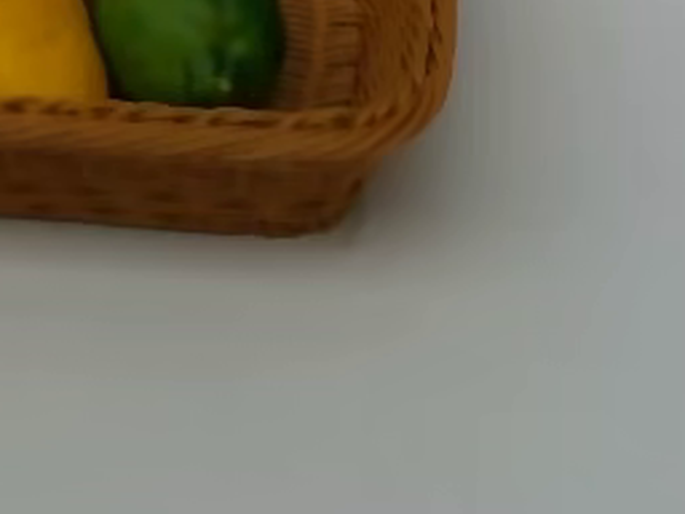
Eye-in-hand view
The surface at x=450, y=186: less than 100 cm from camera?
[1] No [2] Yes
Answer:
[2]
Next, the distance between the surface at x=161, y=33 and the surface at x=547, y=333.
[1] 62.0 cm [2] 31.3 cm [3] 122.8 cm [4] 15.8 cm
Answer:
[4]
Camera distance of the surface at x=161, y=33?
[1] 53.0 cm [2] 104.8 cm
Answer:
[1]
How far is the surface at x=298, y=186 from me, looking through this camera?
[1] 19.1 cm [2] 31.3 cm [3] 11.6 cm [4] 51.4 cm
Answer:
[4]
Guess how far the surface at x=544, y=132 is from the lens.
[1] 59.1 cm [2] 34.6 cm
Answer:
[1]
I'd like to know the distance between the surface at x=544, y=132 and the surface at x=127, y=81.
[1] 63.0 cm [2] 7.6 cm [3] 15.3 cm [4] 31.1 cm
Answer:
[3]
